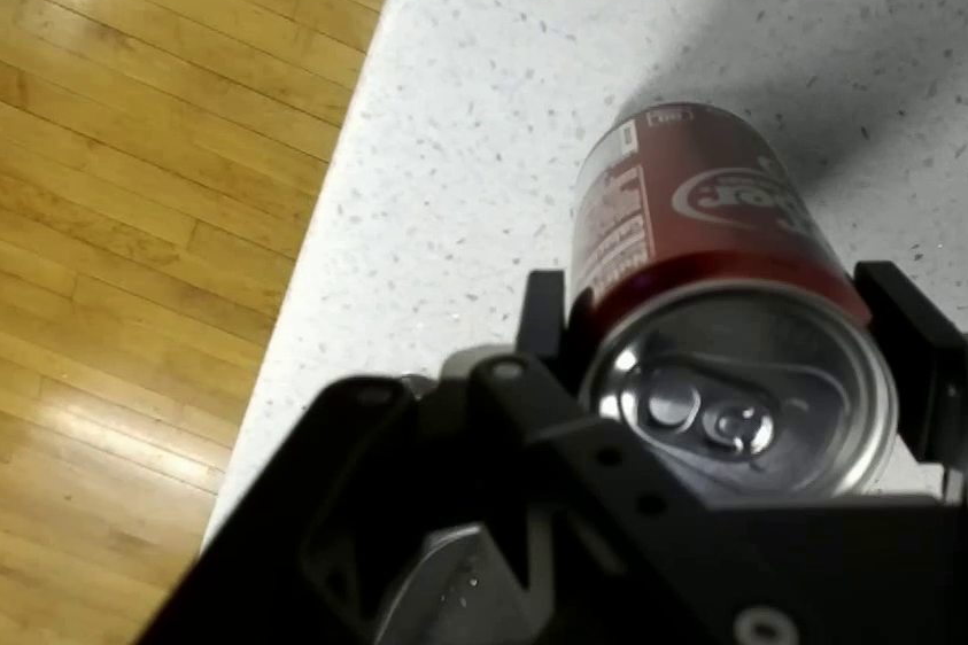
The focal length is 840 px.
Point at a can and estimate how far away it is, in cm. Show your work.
Position in the image: (719, 316)
Opposite edges: (570, 326), (852, 283)
Span in pixels = sqrt((852 - 570)^2 + (326 - 283)^2) = 285 px
Physical span ≈ 4.8 cm
Distance from the camera = focal length * physical span / span in pixels = 840 * 4.8 / 285 = 14.1 cm
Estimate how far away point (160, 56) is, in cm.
113.8
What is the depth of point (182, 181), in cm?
121.6
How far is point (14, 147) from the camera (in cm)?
121.3
